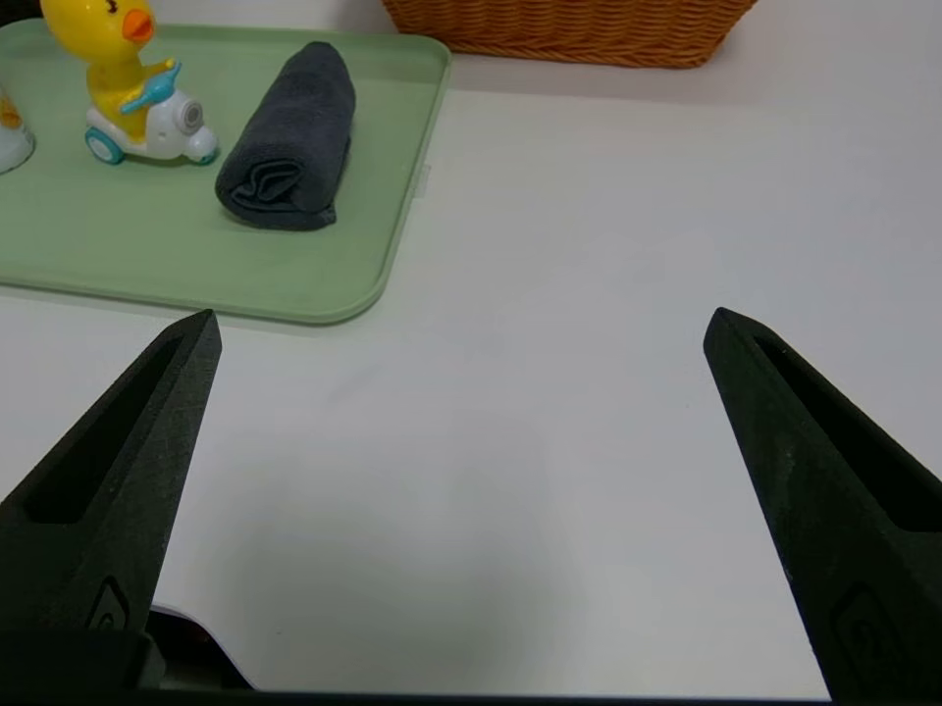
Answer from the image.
Input: Bucketing x into two bins where bin 0 is the left half, which does the duck toy fall in, column 0 or column 1?
Output: column 0
Input: For the longest reach from an image edge to the towel at x=280, y=175, should the arm enter from the left or right edge?
Output: right
Input: If a marble started at the duck toy and rolled straight toward the left edge of the photo, would it cross the photo's centre line?
Output: no
